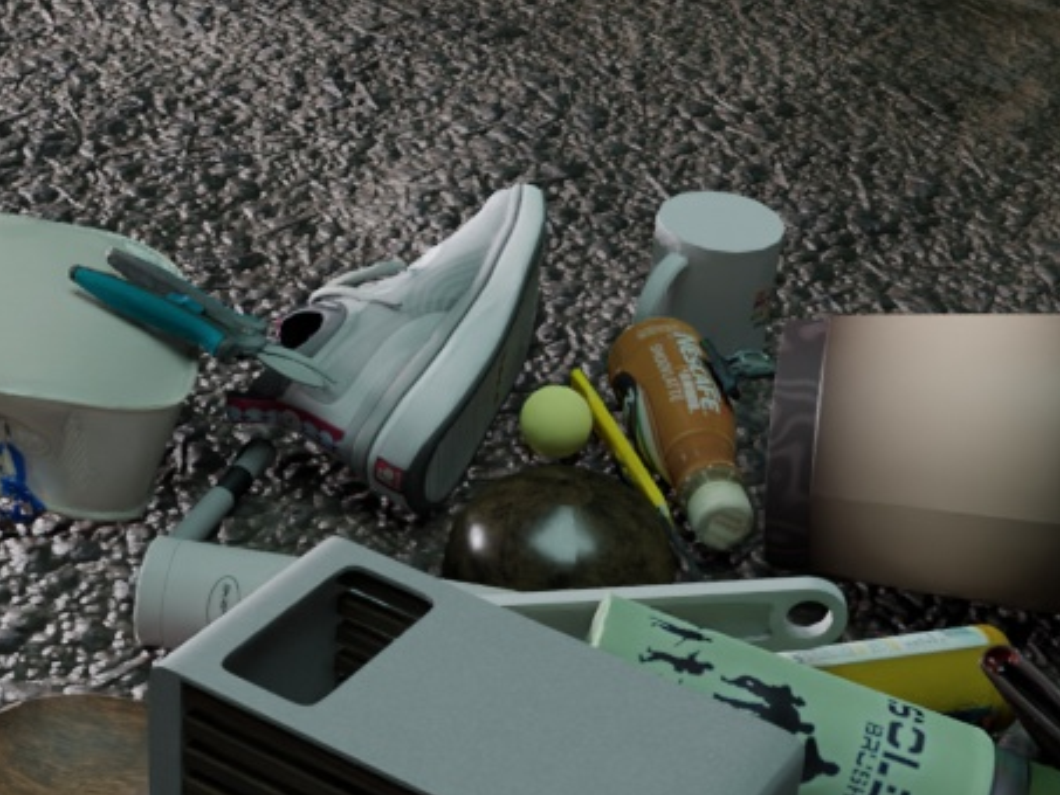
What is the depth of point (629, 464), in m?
1.157
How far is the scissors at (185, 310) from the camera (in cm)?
111.6
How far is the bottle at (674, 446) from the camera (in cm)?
117.6
